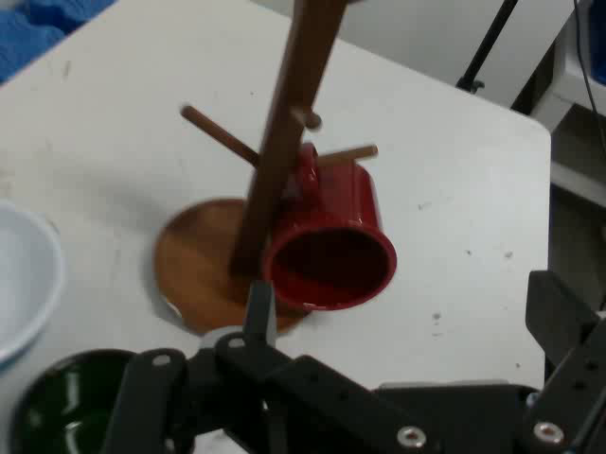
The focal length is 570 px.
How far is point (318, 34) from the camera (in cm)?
30.8
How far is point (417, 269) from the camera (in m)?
0.569
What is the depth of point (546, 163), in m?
0.754
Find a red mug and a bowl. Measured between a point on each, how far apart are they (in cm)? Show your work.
Red mug: pixel (329, 259), depth ≈ 47.8 cm
Bowl: pixel (32, 262), depth ≈ 43.0 cm
Offset in the image plane ≈ 22.3 cm
Depth offset = 47.8 − 43.0 = 4.8 cm
Distance = √(offset in the image plane² + depth offset²) = √(22.3² + 4.8²) = 22.8 cm
